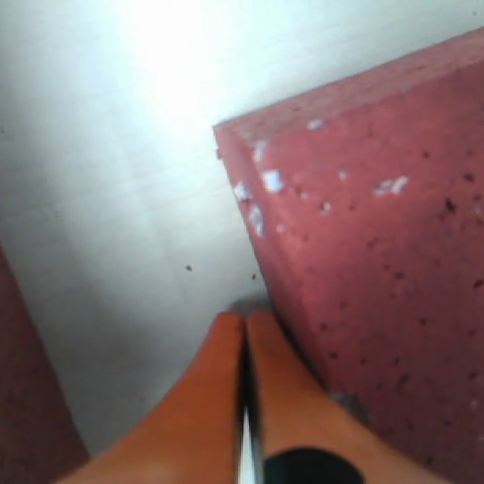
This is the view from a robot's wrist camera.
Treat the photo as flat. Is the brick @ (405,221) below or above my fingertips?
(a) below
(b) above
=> b
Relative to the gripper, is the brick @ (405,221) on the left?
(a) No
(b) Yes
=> a
